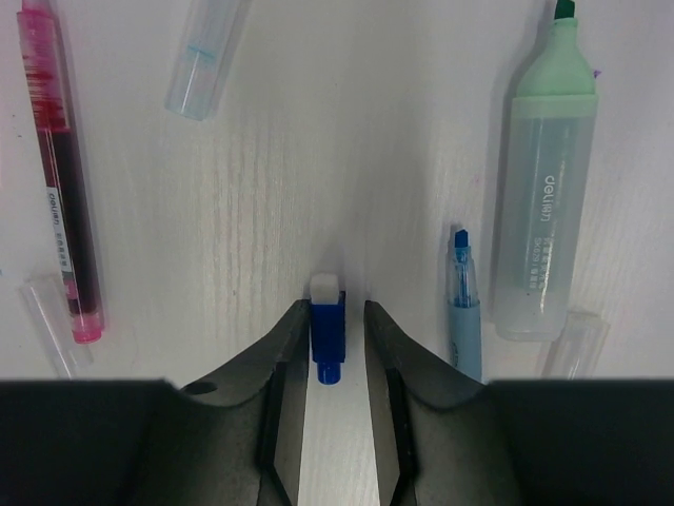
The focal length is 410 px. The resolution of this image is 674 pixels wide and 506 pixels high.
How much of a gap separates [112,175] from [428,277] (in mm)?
115

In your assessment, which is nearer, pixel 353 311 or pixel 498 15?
pixel 498 15

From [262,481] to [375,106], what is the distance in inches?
4.22

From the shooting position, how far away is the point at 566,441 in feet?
0.102

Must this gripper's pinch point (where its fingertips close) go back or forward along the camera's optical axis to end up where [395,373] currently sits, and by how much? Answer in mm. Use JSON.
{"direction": "back", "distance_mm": 67}

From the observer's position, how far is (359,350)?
15.6 cm

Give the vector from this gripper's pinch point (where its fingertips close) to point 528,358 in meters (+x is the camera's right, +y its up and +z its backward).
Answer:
(0.072, -0.019, -0.004)

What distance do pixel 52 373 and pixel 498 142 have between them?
0.628 feet

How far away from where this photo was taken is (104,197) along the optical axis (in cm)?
14.2

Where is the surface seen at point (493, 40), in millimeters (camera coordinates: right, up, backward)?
(45, 65, -122)

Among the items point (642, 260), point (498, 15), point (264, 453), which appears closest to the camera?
point (264, 453)

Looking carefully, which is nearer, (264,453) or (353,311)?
(264,453)

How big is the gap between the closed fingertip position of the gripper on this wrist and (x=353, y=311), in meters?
0.006

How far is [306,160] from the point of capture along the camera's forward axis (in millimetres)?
135

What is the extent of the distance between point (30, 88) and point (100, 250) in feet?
0.182

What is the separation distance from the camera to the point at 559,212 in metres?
0.124

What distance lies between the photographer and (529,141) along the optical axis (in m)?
0.121

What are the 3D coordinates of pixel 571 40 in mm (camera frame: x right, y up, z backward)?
(64, 61, -114)

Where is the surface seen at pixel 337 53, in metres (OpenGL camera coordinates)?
(-0.001, 0.062, -0.125)

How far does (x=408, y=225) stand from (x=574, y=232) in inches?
2.04

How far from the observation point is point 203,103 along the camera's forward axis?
0.431ft

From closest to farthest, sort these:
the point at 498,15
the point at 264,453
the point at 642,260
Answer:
1. the point at 264,453
2. the point at 498,15
3. the point at 642,260

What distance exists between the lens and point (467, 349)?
0.477ft

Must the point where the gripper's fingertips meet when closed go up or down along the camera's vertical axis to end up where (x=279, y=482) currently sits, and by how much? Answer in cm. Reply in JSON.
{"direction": "down", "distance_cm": 2.4}

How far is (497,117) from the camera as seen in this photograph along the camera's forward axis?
12.8 centimetres

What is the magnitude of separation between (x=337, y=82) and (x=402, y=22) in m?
0.026

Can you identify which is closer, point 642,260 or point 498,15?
point 498,15
